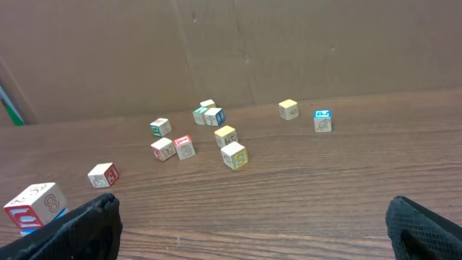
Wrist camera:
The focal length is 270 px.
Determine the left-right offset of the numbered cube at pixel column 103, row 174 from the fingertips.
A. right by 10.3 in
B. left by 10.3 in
B. left by 10.3 in
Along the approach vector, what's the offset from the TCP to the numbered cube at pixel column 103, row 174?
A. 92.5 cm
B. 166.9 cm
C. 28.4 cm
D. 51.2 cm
C. 28.4 cm
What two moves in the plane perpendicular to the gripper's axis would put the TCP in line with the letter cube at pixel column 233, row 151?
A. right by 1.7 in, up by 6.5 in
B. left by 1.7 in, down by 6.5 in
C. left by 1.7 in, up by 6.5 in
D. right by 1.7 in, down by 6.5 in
B. left by 1.7 in, down by 6.5 in
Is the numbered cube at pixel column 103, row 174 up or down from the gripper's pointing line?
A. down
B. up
A. down
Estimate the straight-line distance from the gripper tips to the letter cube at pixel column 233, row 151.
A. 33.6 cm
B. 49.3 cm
A. 33.6 cm
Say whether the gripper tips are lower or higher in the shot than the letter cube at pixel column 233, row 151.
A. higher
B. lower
B. lower
